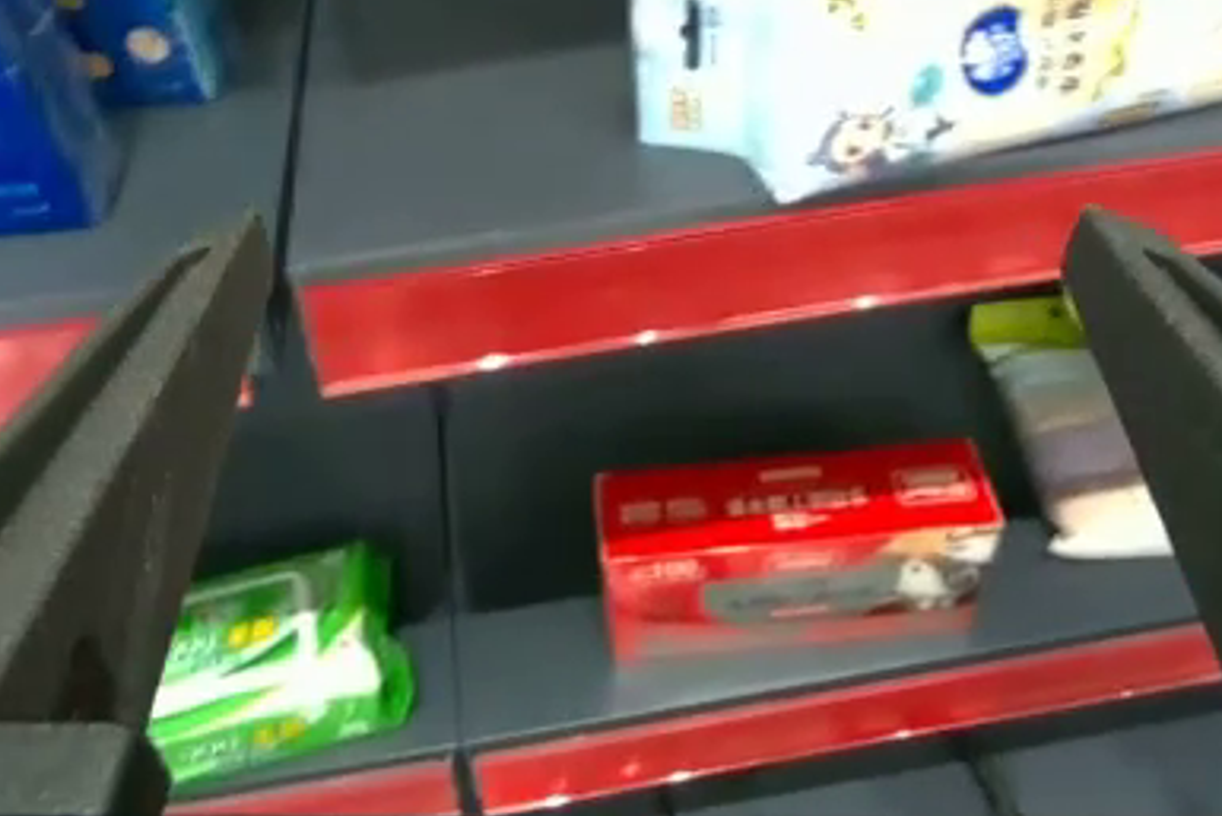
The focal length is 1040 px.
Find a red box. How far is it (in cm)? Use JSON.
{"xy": [810, 547], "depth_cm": 59.7}
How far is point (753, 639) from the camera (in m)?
0.654
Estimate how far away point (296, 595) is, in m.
0.626
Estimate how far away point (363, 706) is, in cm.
60.4
